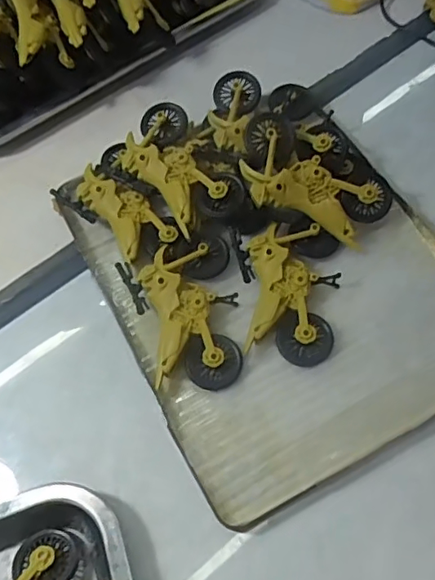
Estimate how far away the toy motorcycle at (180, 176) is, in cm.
43.6
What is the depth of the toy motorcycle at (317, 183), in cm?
41.6
